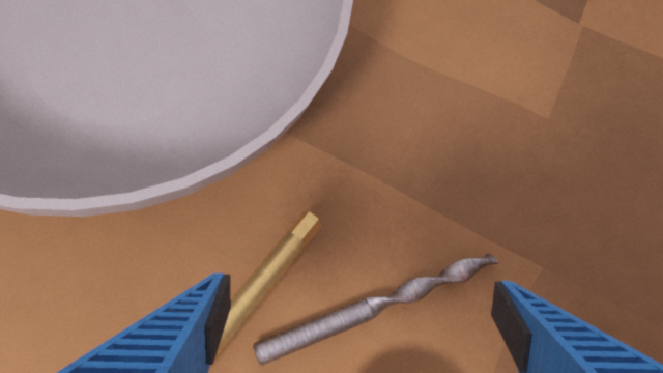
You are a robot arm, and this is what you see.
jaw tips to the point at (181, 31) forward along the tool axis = 10.8 cm
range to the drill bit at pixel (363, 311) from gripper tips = 5.2 cm
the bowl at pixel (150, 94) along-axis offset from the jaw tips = 8.9 cm
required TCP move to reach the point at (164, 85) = 6.8 cm left; 3.8 cm up; 9.2 cm forward
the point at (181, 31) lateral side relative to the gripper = left
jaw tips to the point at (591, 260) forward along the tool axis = 7.3 cm
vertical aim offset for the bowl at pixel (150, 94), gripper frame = 3.5 cm up
